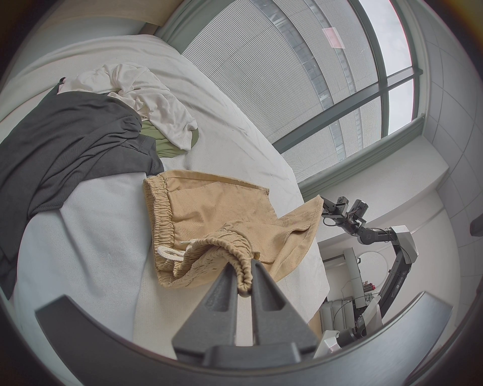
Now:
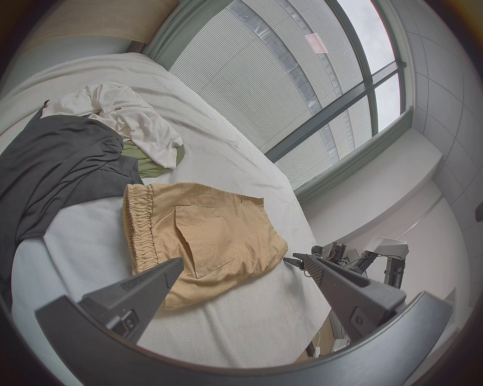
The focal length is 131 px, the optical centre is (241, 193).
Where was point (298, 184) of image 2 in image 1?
[302, 177]
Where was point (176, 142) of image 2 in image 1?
[192, 125]
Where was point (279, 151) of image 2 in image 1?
[286, 143]
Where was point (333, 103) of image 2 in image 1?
[345, 100]
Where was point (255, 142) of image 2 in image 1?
[263, 132]
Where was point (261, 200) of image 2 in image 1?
[267, 189]
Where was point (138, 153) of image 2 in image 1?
[156, 134]
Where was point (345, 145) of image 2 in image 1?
[353, 143]
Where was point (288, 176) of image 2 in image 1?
[293, 168]
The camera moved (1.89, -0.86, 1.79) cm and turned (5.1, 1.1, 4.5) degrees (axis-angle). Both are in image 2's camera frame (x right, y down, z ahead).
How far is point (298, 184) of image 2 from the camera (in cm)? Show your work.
Same point in image 1: (302, 177)
Lens distortion: small
Without the rotation = (302, 177) rotated by (-5.1, -1.1, -4.5) degrees = (298, 184)
Parallax in x = 298 - 298 = 0 px, too small to triangulate
Depth by eye ≈ 185.5 cm
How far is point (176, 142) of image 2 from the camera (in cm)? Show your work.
Same point in image 1: (192, 125)
Lens distortion: too large to triangulate
Depth by eye ≈ 31.0 cm
